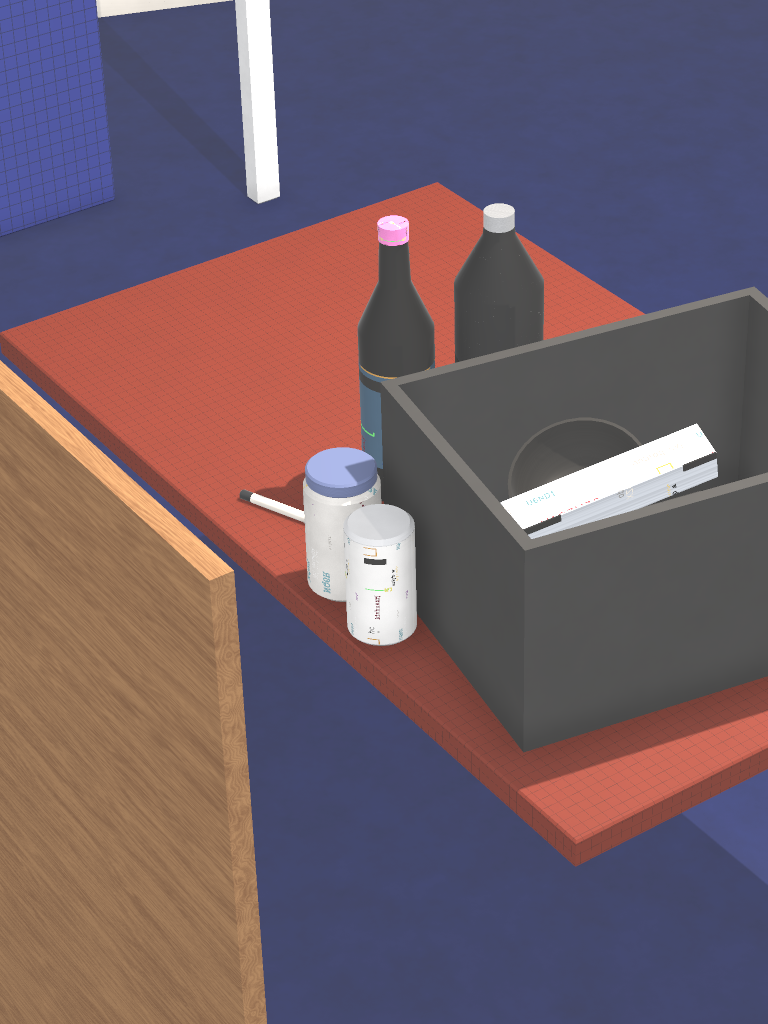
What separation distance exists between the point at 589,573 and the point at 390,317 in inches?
16.47

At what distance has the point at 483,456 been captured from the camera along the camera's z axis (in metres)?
2.453

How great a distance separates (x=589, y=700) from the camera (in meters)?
2.269

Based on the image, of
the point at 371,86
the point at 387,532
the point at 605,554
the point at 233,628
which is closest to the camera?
the point at 233,628

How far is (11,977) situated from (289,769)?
0.730 metres

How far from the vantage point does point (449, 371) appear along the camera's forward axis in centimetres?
238.3

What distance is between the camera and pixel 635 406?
8.200 ft

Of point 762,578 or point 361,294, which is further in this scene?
point 361,294

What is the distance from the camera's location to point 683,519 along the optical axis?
7.220ft

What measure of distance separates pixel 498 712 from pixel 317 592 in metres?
0.252

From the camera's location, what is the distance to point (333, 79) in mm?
4855

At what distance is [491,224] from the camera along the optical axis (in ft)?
8.015

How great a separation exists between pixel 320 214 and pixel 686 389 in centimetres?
197.6

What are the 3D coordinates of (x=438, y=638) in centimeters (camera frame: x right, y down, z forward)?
(5.1, 11.9, 240.2)

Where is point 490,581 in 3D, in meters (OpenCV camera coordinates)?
(0.093, 0.061, 2.237)

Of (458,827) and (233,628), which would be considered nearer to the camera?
(233,628)

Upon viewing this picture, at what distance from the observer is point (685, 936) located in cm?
293.7

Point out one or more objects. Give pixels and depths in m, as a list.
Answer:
- box (617, 484): 2.308 m
- jar (328, 510): 2.394 m
